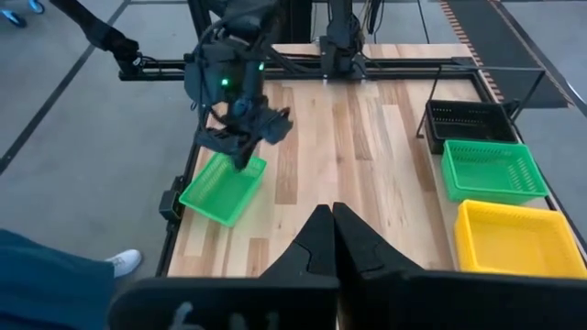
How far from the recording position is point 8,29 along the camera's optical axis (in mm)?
2770

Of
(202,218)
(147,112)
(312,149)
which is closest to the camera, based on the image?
(202,218)

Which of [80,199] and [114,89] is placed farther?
[114,89]

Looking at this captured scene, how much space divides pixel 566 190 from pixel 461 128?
1.495 metres

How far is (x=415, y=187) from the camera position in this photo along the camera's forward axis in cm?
63.7

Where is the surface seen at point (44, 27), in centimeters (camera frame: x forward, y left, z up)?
(278.5, 241.6, 131.6)

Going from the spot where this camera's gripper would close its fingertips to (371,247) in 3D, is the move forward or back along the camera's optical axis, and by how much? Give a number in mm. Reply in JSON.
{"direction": "back", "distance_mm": 38}

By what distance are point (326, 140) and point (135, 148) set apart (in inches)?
62.39

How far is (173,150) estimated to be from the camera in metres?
1.838

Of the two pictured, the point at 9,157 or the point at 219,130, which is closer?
the point at 219,130

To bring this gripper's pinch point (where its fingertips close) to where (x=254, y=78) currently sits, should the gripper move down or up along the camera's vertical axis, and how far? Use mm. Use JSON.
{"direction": "up", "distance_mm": 149}

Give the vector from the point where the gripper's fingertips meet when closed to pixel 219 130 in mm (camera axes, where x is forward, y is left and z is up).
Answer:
(355, 133, 74)

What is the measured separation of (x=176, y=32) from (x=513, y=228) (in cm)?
282.3

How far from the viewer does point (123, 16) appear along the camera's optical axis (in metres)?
2.772

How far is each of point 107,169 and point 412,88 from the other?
1751 millimetres

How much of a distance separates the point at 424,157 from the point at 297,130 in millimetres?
307

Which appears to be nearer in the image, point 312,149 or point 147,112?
point 312,149

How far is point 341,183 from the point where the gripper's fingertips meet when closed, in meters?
0.545

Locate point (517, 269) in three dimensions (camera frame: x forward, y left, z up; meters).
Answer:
(0.470, -0.354, -0.166)

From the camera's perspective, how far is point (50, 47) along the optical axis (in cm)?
258.6

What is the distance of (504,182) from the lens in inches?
22.69

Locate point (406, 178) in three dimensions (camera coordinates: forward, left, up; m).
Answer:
(0.652, -0.240, -0.027)

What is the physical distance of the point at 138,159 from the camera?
5.920ft

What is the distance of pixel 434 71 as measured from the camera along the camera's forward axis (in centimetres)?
86.3

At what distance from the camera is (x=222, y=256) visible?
21.93 inches

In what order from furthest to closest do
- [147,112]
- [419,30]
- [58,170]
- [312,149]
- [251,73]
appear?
[419,30] → [147,112] → [58,170] → [312,149] → [251,73]

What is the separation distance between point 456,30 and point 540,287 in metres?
3.189
